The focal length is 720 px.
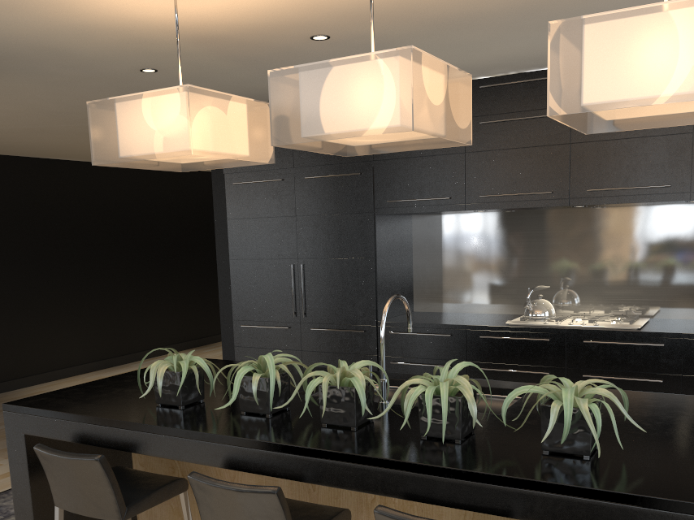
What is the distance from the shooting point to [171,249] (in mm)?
10779

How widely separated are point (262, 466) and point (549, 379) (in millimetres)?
969

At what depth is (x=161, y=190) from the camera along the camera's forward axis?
1063 centimetres

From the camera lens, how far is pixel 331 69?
245cm

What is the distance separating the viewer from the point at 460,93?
267 centimetres

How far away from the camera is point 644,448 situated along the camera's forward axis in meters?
2.11

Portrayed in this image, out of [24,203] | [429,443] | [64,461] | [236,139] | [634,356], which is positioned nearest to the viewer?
[429,443]

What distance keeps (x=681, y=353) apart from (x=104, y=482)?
360 centimetres

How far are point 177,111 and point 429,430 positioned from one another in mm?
1511

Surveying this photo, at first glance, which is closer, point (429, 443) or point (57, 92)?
point (429, 443)

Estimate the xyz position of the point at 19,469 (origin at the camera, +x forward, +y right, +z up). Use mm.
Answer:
(2934, -1388, -882)

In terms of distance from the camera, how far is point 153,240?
10446mm

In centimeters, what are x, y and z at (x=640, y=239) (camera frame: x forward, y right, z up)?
(527, 212, 14)

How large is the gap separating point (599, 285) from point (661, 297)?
0.43m

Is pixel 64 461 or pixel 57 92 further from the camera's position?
pixel 57 92

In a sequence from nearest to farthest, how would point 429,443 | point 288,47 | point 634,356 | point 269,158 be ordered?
point 429,443 → point 269,158 → point 288,47 → point 634,356

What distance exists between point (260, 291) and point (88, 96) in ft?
6.53

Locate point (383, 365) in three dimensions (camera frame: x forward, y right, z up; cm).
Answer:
(271, 14, -40)

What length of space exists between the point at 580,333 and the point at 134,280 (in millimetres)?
6972

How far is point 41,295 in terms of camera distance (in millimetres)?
8746

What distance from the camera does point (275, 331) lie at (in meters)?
6.04

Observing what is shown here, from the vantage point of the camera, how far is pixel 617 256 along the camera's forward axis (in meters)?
5.35

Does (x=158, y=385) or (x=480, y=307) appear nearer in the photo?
(x=158, y=385)
